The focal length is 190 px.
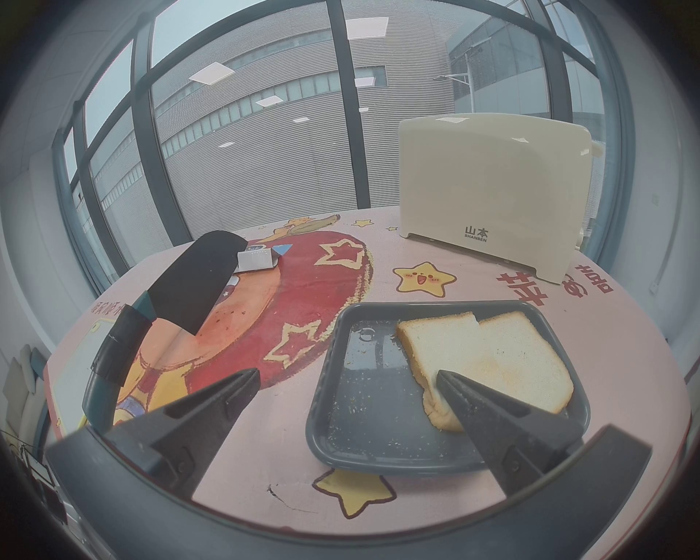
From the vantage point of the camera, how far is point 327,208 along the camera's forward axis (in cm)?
113.1

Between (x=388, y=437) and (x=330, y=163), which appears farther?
(x=330, y=163)

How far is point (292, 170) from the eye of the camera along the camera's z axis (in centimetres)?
101.2

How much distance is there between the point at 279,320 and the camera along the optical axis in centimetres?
16.6

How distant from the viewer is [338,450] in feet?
0.24

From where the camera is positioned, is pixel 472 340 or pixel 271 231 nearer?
pixel 472 340

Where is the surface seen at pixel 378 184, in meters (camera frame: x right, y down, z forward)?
(0.169, -0.542, 0.984)

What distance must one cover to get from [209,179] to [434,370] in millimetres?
1556

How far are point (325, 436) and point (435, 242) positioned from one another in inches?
9.93

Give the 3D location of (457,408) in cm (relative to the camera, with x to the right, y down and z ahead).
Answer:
(5.2, 6.1, 7.2)

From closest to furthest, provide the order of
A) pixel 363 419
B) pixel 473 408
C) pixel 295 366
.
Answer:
pixel 473 408 < pixel 363 419 < pixel 295 366

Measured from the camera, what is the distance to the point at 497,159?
0.442 feet

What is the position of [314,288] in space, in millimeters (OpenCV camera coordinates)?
(-37, 8, 199)

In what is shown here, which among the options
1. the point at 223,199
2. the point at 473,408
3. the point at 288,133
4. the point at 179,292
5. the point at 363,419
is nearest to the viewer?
the point at 473,408

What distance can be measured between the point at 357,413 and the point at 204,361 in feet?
0.45

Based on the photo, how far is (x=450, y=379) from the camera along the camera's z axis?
8.2 cm

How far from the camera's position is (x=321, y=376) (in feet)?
0.35

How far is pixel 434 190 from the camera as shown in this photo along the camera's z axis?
0.20 m

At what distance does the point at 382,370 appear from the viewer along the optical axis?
0.11 metres

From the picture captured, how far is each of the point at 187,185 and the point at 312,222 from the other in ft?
4.54

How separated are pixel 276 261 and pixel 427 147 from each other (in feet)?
0.81

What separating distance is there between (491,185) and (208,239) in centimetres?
33.1
